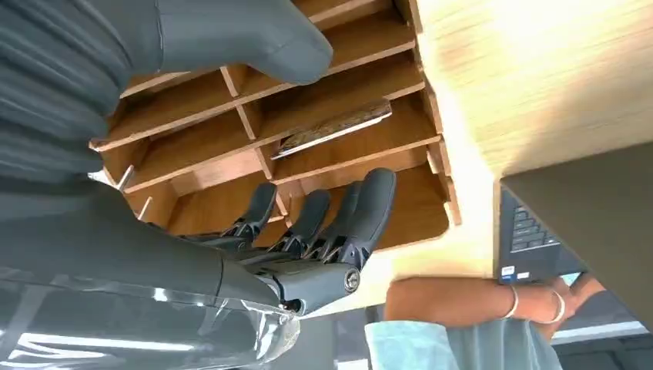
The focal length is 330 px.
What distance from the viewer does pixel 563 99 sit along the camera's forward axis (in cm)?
28.8

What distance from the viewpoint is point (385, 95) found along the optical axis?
18.4 centimetres

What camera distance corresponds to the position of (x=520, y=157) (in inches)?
13.39

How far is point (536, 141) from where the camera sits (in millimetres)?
324

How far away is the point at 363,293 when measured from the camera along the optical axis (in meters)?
0.561

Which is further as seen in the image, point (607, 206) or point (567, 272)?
point (567, 272)

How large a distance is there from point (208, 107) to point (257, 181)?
73 millimetres

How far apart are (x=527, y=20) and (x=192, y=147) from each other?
25.0 cm

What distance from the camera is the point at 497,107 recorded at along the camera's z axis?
0.960 ft

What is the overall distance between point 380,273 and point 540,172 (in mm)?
262

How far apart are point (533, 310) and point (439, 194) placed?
1.360 feet

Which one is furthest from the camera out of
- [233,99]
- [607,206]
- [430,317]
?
[430,317]

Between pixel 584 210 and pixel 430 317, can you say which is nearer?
pixel 584 210

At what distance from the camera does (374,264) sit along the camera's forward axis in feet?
1.604

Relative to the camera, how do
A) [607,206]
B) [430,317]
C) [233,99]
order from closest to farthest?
[233,99], [607,206], [430,317]

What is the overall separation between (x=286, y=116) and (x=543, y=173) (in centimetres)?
28.1

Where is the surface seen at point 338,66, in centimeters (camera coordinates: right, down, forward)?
(0.6, -6.4, 17.7)

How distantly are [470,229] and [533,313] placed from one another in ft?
0.678

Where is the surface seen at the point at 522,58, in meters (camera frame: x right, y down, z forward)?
(0.153, -0.101, 0.258)

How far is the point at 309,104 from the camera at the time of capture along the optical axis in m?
0.209

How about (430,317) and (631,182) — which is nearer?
(631,182)

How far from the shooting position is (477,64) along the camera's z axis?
10.26 inches

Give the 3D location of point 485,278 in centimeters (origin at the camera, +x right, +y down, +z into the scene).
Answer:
(25.3, 14.6, 52.9)
